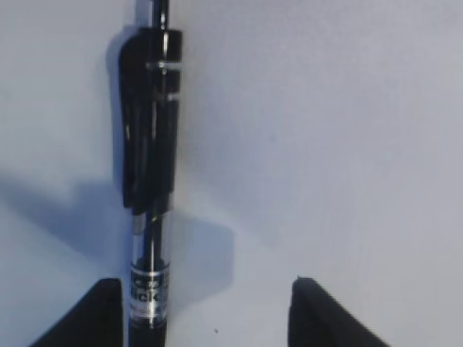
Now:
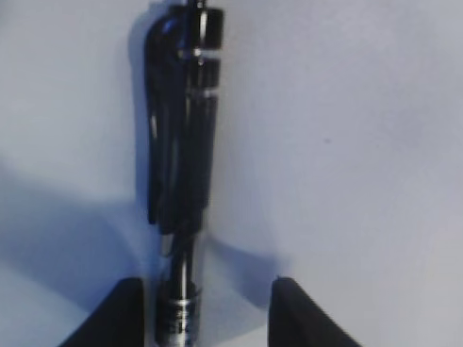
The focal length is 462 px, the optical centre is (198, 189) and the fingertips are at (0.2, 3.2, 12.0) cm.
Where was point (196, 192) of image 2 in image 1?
[163, 180]
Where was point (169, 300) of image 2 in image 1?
[140, 272]
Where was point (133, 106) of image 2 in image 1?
[110, 108]
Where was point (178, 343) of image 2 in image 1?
[149, 310]
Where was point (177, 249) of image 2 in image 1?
[148, 227]
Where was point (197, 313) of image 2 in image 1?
[165, 284]
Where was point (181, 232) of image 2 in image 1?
[151, 213]
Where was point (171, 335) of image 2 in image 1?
[142, 303]
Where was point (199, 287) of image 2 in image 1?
[167, 261]
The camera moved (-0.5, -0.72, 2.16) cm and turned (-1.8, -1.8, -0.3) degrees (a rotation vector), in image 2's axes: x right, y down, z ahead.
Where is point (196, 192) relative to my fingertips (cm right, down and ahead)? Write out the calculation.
Match in image 1: (163, 180)
Lens distortion: small
Without the rotation = (163, 180) rotated by (1.8, 1.8, 0.3) degrees = (178, 165)
Parallax in y = 165 - 192 = -27 px
Pixels from centre = 165 - 189 = -24 px
Depth = (focal length · move down - pixels from centre · move ahead) / parallax = (462 · (-0.72) - (-24) · 2.16) / (-27) = (-332.64 - (-51.84)) / (-27) = -280.8 / (-27) = 10.4 cm
Right of the camera = (x - centre x) · depth / focal length = (196 - 198) · 10.4 / 462 = 0.0 cm
Down from the camera = (y - centre y) · depth / focal length = (192 - 189) · 10.4 / 462 = 0.1 cm
Offset = (right, down, depth) - fingertips = (0.0, 0.1, 10.4) - (0.2, 3.2, 12.0) = (-0.2, -3.1, -1.6) cm
Between the fingers? no
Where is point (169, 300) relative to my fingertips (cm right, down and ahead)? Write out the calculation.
Match in image 1: (140, 272)
Lens distortion: small
Without the rotation = (140, 272) rotated by (1.8, 1.8, 0.3) degrees = (155, 257)
Parallax in y = 257 - 300 = -43 px
Pixels from centre = 257 - 189 = 68 px
Depth = (focal length · move down - pixels from centre · move ahead) / parallax = (462 · (-0.72) - 68 · 2.16) / (-43) = (-332.64 - 146.88) / (-43) = -479.52 / (-43) = 11.2 cm
Right of the camera = (x - centre x) · depth / focal length = (169 - 198) · 11.2 / 462 = -0.7 cm
Down from the camera = (y - centre y) · depth / focal length = (300 - 189) · 11.2 / 462 = 2.7 cm
Offset = (right, down, depth) - fingertips = (-0.7, 2.7, 11.2) - (0.2, 3.2, 12.0) = (-0.9, -0.5, -0.8) cm
Between the fingers? yes
